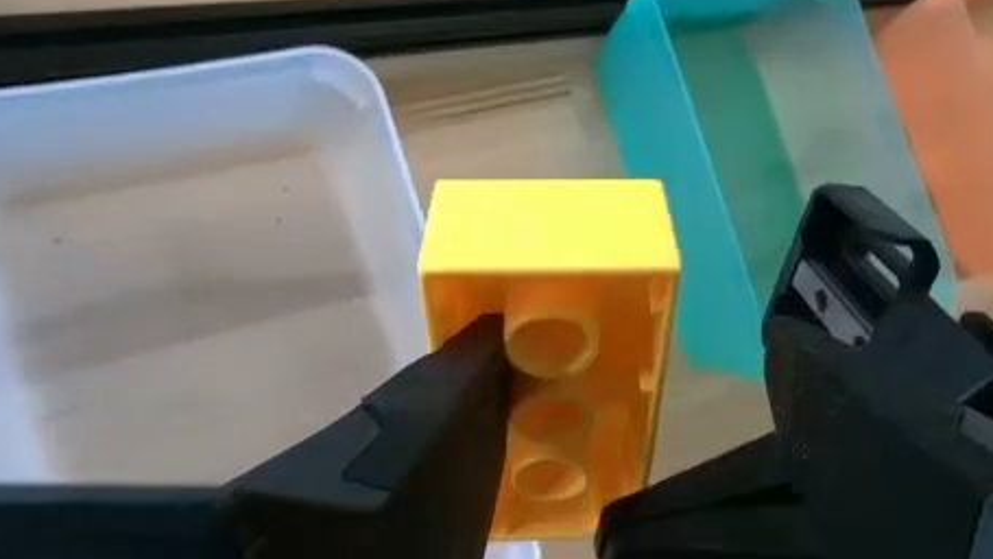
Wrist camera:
### What's the left-right, up-down, front-back correction to get the jaws on the yellow brick at (548, 302)? (Unit: millimeters) Number only. Count right and up and forward as positive.
(-15, +14, -10)

### from the fingertips, is the orange bin at (976, 90) under 250 mm away
(Y/N)
N

### How far apart sideways are the gripper tips and the teal bin at (760, 90), and in what direction? (Unit: millimeters) Number only. Positive means right.
+86

### Does the TCP fall short of the teal bin at (760, 90) after 100 mm along its heading? (Y/N)
Y

